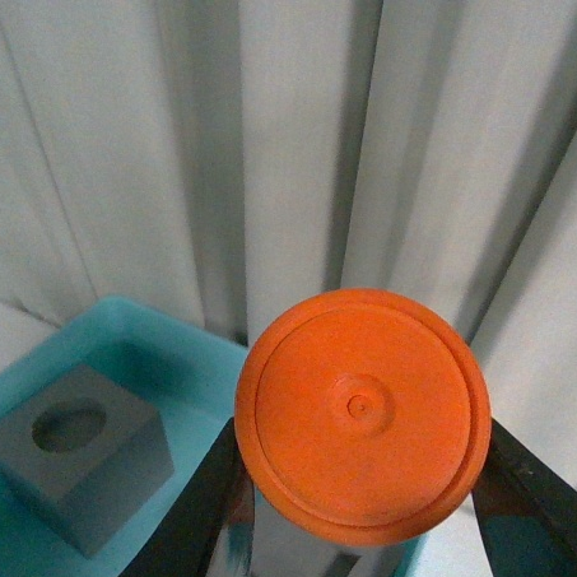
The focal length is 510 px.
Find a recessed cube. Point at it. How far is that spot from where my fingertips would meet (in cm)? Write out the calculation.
Where the fingertips would meet: at (335, 425), depth ≈ 10.0 cm
Recessed cube: at (82, 452), depth ≈ 34.5 cm
Ahead = object depth − fingertip depth = 34.5 − 10.0 = 24.5 cm
Right of the fingertips ≈ -15.4 cm
Down from the fingertips ≈ 7.4 cm
Distance = √(ahead² + right² + down²) = √(24.5² + (-15.4)² + 7.4²) = 29.9 cm
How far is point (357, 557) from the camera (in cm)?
30.0
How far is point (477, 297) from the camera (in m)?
0.282
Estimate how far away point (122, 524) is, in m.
0.381
